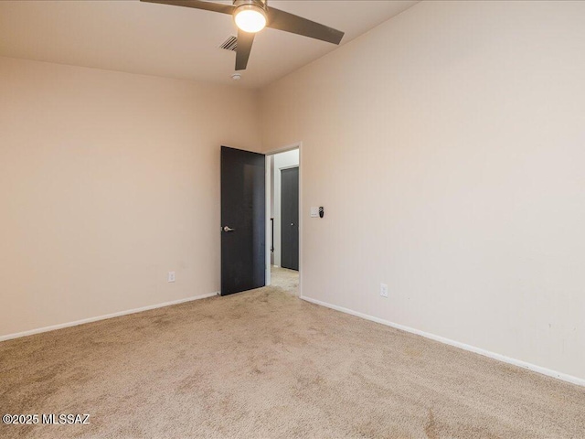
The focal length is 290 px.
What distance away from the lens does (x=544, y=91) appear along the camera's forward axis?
1970 millimetres

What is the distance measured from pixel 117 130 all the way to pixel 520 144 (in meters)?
3.80

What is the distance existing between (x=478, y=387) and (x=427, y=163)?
170cm

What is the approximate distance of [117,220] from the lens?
331 centimetres

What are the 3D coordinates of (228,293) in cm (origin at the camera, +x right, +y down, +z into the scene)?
(-86, 100, 399)

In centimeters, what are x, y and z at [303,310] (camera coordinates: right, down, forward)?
(13, 104, 336)

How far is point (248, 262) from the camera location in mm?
4195

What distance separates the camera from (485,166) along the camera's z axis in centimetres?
222

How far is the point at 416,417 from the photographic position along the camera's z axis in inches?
62.2

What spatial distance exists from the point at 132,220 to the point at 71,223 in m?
0.56

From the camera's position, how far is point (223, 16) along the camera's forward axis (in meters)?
2.52

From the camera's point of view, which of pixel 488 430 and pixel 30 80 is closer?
pixel 488 430

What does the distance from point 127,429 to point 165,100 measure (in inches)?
133

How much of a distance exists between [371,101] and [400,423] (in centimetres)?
269

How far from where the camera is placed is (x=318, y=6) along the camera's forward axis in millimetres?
2447

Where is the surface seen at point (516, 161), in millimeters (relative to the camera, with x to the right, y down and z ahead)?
(1588, -411, 2082)

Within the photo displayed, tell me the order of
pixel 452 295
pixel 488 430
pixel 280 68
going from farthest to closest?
pixel 280 68 → pixel 452 295 → pixel 488 430

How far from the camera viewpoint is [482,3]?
2213 millimetres

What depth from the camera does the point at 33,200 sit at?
287 cm

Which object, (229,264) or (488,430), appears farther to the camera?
(229,264)

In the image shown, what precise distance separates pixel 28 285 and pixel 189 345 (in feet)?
5.86

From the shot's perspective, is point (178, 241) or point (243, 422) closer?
point (243, 422)

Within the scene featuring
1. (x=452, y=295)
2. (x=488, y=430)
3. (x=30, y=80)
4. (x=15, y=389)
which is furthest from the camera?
(x=30, y=80)
